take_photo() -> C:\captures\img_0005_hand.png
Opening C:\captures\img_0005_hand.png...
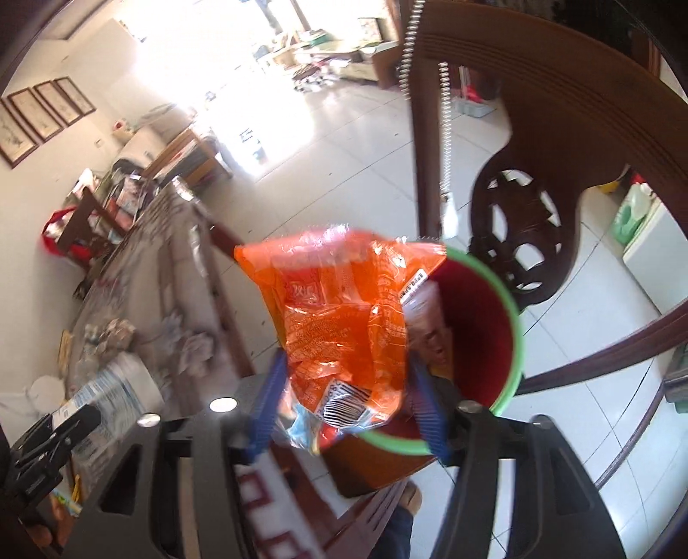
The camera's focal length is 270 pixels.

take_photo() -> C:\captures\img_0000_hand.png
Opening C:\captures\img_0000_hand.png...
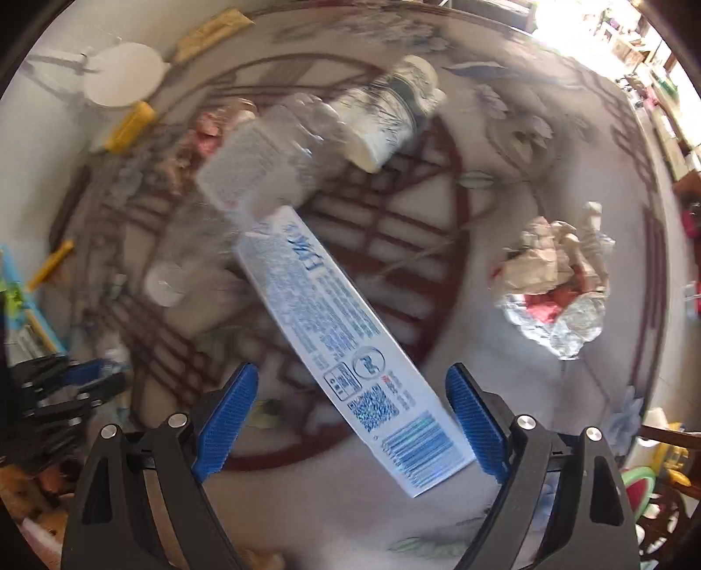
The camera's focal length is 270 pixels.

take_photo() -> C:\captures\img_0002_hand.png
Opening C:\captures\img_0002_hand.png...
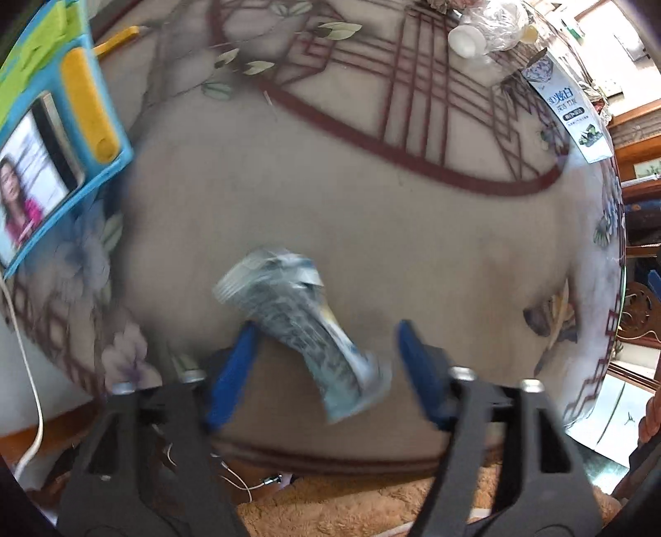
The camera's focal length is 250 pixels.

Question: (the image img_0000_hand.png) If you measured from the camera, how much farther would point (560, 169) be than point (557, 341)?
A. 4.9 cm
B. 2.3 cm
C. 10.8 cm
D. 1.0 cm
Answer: A.

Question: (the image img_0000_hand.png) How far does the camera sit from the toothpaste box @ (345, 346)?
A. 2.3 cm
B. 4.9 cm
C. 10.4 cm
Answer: C.

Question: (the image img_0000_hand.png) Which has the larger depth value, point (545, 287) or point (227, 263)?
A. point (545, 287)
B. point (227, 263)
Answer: B.

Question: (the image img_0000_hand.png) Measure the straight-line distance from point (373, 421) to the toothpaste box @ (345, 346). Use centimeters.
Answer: 3.3 cm

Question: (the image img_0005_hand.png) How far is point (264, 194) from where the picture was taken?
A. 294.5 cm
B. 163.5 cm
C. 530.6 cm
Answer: B.

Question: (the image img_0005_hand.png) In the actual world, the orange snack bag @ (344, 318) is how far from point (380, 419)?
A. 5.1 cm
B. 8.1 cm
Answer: A.

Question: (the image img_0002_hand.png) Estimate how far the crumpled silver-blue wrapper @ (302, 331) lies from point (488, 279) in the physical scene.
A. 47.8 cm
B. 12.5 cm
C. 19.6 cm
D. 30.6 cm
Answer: B.

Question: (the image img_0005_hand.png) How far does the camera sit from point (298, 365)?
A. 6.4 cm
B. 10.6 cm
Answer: B.

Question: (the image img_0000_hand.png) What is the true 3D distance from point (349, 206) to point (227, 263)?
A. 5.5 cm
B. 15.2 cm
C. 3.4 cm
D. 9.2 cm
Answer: D.

